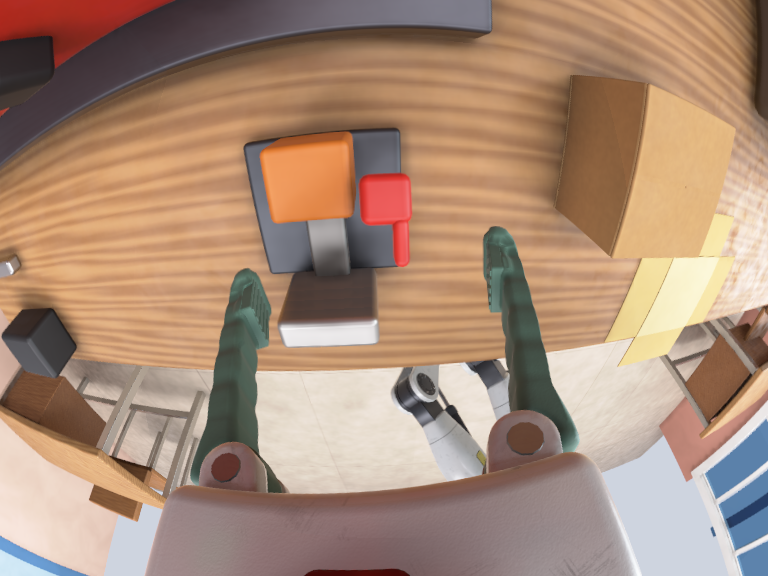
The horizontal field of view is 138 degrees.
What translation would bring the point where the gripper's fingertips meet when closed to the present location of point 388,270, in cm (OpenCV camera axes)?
(1.1, -0.5, 9.0)

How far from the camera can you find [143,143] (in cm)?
18.4

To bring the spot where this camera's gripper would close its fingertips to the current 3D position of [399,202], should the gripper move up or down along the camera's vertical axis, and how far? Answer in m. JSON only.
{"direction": "up", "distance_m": 0.032}

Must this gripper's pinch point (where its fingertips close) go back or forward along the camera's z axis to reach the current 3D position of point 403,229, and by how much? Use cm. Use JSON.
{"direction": "back", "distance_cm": 2.2}

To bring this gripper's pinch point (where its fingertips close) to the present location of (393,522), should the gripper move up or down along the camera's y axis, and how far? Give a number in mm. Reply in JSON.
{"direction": "down", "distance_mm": 50}

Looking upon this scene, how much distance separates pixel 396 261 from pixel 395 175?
0.043 metres

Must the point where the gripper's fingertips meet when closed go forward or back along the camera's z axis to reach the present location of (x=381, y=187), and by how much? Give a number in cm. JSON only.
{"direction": "back", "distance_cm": 2.8}

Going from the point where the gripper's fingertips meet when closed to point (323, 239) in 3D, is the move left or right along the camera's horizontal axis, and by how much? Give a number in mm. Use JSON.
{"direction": "left", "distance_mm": 36}

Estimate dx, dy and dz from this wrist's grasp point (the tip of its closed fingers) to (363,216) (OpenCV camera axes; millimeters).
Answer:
(-3, -25, -23)

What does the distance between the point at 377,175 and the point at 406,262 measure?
0.150 feet

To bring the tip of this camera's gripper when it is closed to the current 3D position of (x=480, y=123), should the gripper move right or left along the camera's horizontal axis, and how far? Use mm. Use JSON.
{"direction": "right", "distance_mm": 75}

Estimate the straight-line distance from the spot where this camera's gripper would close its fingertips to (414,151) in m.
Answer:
0.097

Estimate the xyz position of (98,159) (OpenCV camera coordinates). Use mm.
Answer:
(-251, -113, 183)

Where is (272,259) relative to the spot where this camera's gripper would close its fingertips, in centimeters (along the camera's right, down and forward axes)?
(-8.2, -1.3, 6.7)

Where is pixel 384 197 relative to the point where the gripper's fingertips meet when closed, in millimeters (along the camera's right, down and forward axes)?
(7, -34, -27)

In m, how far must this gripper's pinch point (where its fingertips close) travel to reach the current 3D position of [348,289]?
0.053

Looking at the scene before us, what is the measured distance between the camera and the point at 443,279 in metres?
0.275

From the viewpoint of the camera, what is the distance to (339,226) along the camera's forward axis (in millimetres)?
218

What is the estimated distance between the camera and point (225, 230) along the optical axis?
0.776 ft

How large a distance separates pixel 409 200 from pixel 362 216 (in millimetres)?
24
